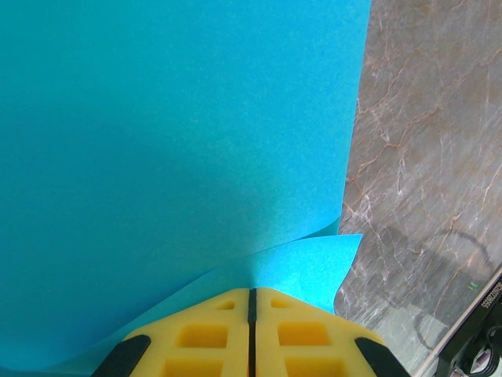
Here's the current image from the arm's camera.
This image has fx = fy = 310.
depth reading for the paper at <175, 133>: 6 cm
alignment offset from the tool axis to the paper at <175, 133>: Left: 2 cm, up: 5 cm
